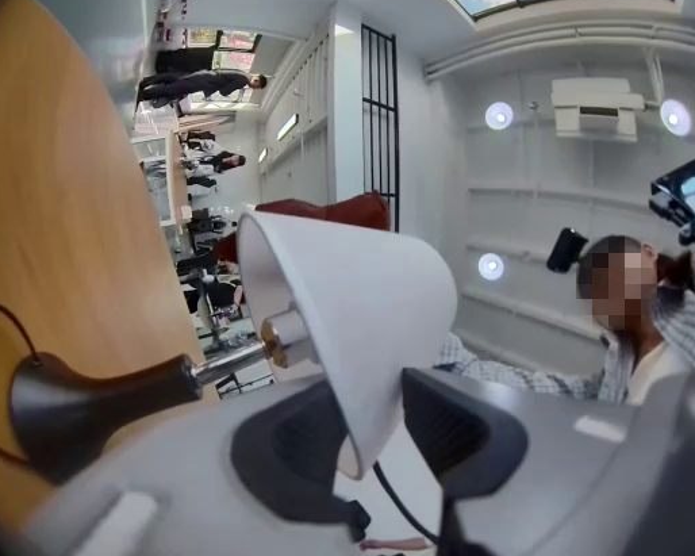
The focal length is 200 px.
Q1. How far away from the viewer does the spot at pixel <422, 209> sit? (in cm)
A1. Looks like 364.0 cm.

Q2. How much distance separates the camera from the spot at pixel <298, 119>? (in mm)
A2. Its depth is about 3099 mm.

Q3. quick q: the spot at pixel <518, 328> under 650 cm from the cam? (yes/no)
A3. Yes

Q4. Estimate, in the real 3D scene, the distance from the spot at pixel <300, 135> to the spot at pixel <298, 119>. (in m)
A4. 0.308 m or so.

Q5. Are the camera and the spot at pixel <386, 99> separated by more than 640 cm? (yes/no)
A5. No

